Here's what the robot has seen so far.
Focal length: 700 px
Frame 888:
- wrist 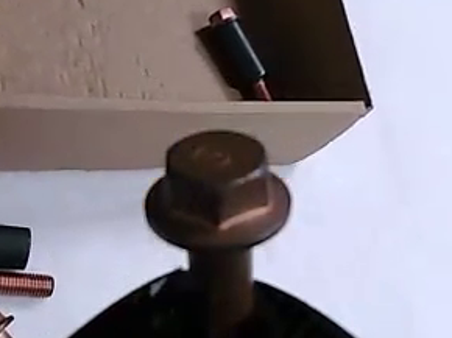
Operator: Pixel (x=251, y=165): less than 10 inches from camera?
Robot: Yes.
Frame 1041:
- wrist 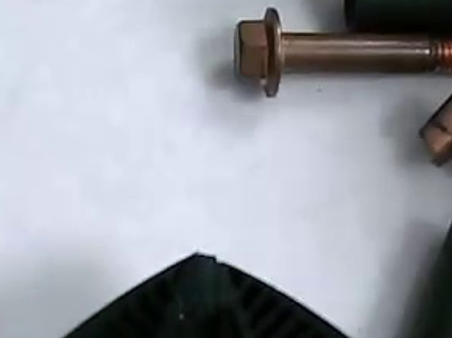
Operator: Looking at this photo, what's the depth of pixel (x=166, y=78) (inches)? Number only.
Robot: 6.7
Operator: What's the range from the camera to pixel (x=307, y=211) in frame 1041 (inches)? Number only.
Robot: 6.3
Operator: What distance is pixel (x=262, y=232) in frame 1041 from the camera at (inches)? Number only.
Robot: 6.2
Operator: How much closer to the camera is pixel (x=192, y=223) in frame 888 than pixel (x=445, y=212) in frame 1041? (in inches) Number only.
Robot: 2.0
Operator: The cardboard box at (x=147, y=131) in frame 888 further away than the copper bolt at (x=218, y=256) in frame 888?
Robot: Yes.
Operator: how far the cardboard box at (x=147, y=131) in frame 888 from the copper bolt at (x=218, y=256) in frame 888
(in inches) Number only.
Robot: 7.4
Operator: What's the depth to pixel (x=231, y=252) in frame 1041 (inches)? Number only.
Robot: 6.1
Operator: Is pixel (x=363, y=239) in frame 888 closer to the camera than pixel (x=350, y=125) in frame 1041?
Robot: No.
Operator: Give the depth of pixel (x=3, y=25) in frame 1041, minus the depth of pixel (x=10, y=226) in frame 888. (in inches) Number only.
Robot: -4.4
